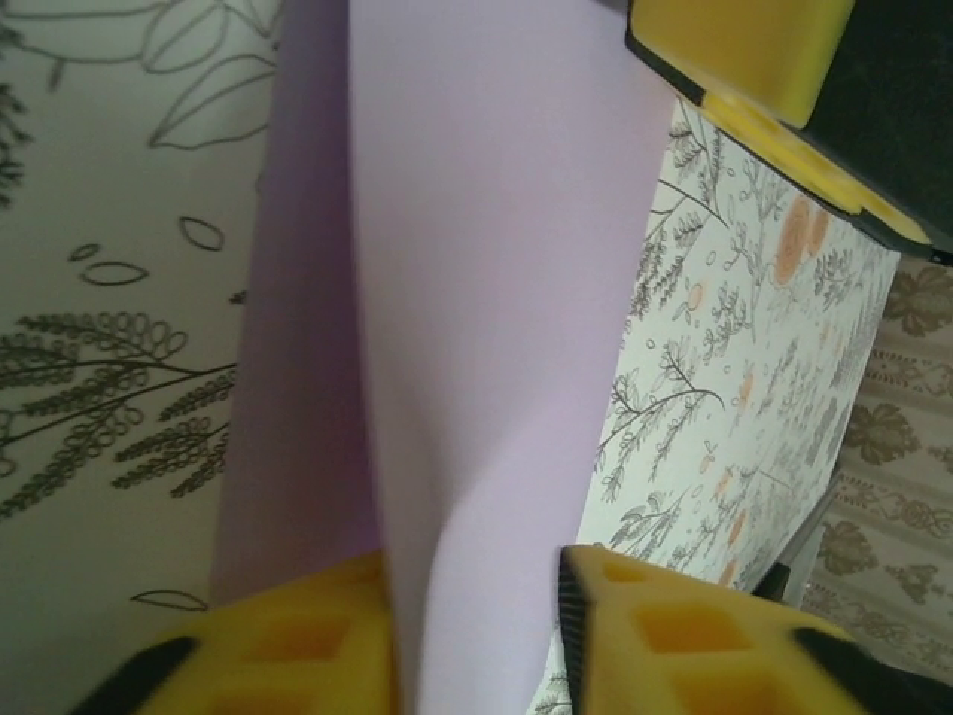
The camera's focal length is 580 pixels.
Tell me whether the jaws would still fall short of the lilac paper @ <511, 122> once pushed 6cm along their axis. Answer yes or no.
No

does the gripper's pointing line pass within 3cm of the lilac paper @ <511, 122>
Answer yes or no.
No

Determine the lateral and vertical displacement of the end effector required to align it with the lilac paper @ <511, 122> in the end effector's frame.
0.3cm to the right and 6.5cm up

